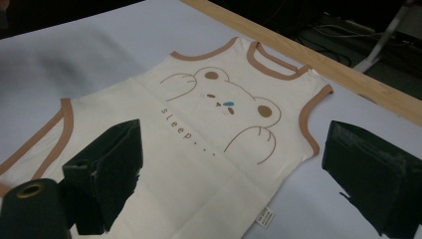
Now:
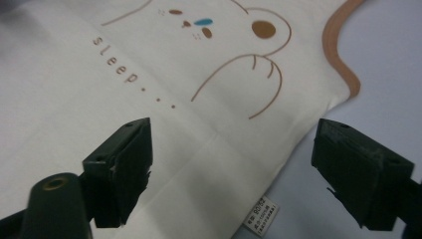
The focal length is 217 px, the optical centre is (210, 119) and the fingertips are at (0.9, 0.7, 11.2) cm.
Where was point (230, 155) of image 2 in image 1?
[247, 184]
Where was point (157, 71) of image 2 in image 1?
[203, 132]
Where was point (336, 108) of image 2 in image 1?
[306, 161]
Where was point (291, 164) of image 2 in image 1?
[281, 190]
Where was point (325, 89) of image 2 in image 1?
[300, 149]
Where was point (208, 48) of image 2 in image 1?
[232, 120]
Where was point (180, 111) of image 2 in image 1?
[218, 157]
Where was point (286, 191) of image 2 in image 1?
[278, 205]
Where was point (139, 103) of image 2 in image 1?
[193, 151]
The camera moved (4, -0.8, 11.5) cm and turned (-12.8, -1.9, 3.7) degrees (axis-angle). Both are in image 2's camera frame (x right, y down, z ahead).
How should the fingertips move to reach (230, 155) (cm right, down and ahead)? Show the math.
Match in image 1: (247, 184)
Lens distortion: small
With the camera's turn undone = (247, 184) rotated by (12.8, 1.9, -3.7) degrees = (255, 131)
Parallax in x = 255 − 230 = 25 px
Pixels from centre = 255 − 210 = 45 px
Depth = (focal length × move right − pixels from centre × move ahead) / parallax = (217 × 4 − 45 × 11.5) / 25 = (868 − 517.5) / 25 = 350.5 / 25 = 14.0 cm
Right of the camera = (x − centre x) × depth / focal length = (230 − 210) × 14.0 / 217 = 1.3 cm
Down from the camera = (y − centre y) × depth / focal length = (155 − 119) × 14.0 / 217 = 2.3 cm
From the fingertips = (right, down, depth) − fingertips = (1.3, 2.3, 14.0) − (0.9, 0.7, 11.2) = (0.4, 1.6, 2.8) cm
Between the fingers? no
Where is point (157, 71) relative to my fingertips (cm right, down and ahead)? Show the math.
Match in image 1: (203, 132)
Lens distortion: small
With the camera's turn undone = (203, 132) rotated by (12.8, 1.9, -3.7) degrees = (209, 83)
Parallax in x = 209 − 157 = 52 px
Pixels from centre = 209 − 210 = -1 px
Depth = (focal length × move right − pixels from centre × move ahead) / parallax = (217 × 4 − (-1) × 11.5) / 52 = (868 − (-11.5)) / 52 = 879.5 / 52 = 16.9 cm
Right of the camera = (x − centre x) × depth / focal length = (157 − 210) × 16.9 / 217 = -4.1 cm
Down from the camera = (y − centre y) × depth / focal length = (71 − 119) × 16.9 / 217 = -3.7 cm
From the fingertips = (right, down, depth) − fingertips = (-4.1, -3.7, 16.9) − (0.9, 0.7, 11.2) = (-5.0, -4.4, 5.7) cm
Between the fingers? no
